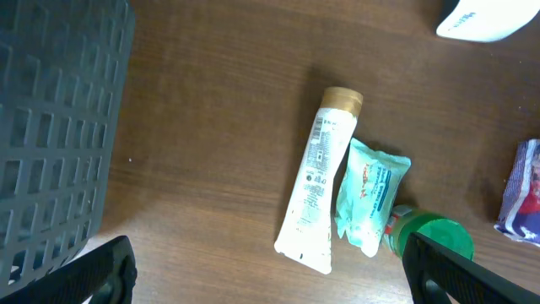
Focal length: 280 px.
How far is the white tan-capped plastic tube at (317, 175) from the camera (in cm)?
33.2
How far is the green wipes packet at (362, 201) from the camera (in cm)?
33.8
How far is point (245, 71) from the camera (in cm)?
35.7
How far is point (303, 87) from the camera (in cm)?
35.8
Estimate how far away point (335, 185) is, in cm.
35.6
